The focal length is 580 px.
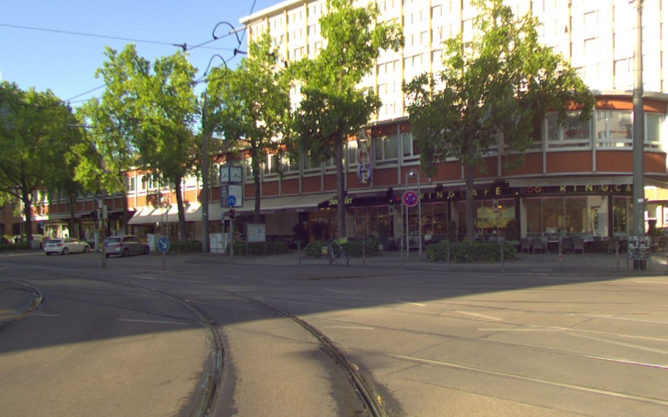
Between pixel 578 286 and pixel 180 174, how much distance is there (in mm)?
31971

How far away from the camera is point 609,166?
28.4 meters

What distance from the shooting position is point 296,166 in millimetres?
44181

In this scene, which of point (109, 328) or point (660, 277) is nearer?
point (109, 328)

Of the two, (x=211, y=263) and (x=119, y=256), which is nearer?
(x=211, y=263)

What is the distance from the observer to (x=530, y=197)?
3124 cm

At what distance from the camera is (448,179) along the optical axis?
3252 centimetres

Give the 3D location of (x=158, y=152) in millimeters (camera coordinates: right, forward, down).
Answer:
(-13894, 46669, -4363)

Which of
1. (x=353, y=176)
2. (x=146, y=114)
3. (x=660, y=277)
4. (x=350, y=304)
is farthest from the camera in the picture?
(x=146, y=114)

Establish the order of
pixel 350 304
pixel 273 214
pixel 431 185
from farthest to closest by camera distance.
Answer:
pixel 273 214 > pixel 431 185 > pixel 350 304

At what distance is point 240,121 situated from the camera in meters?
38.5

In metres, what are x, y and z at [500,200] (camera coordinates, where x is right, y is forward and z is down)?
(9.51, 32.57, -0.44)

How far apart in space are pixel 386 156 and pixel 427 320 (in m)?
27.0

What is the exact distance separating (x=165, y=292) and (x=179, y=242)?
33934 mm

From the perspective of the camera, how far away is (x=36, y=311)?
12.8 meters

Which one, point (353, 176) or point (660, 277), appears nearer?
point (660, 277)

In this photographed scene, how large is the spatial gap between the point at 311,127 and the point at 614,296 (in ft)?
72.3

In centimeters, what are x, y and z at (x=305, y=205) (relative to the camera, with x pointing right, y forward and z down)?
(-190, 3883, -20)

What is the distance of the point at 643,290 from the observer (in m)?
13.8

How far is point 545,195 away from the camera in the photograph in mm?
30681

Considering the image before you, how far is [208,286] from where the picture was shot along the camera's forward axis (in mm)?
17937

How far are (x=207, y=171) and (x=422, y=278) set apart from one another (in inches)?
1166

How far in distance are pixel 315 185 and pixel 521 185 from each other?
15093 mm
